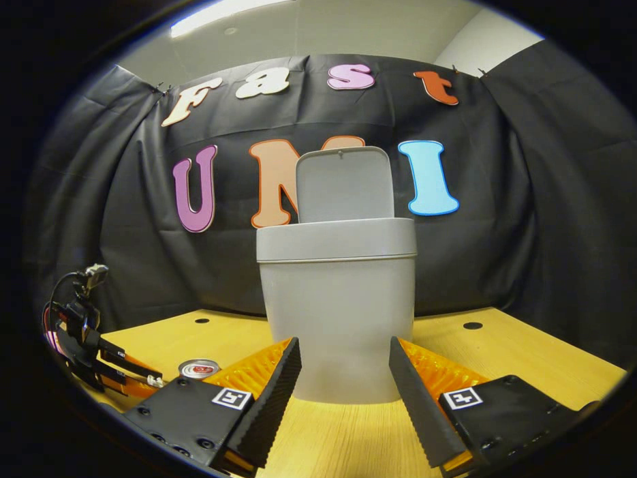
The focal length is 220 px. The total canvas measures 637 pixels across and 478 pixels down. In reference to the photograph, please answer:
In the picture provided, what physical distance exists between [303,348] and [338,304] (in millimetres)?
86

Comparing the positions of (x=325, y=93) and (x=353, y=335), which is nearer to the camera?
(x=353, y=335)

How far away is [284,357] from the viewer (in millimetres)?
113

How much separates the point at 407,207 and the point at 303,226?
47.8cm

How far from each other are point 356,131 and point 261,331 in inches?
29.77

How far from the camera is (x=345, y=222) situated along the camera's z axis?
0.225 m

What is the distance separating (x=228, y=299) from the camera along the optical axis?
72.3 cm

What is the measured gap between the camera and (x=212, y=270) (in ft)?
2.302

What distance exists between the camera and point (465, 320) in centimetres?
49.8

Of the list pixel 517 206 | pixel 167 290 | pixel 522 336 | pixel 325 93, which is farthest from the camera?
pixel 167 290

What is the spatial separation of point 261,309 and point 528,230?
0.989 m

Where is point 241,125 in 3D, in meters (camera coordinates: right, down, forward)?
(-0.284, -0.447, 0.639)

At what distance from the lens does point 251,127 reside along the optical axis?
634 millimetres

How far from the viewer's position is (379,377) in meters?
0.228

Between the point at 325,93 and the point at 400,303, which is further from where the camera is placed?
the point at 325,93

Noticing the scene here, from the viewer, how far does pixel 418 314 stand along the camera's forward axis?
59.9cm

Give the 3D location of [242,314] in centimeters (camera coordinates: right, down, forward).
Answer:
(-29.9, 31.6, 75.5)

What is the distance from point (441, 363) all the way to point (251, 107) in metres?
0.901

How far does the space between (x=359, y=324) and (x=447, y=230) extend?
0.498 m

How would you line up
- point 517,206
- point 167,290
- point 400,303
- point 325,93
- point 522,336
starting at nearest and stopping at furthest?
point 400,303 → point 522,336 → point 517,206 → point 325,93 → point 167,290

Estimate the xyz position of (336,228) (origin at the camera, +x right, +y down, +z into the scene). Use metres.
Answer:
(0.018, -0.012, 0.227)

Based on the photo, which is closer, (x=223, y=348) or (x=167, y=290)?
(x=223, y=348)

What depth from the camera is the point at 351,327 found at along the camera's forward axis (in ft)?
0.750
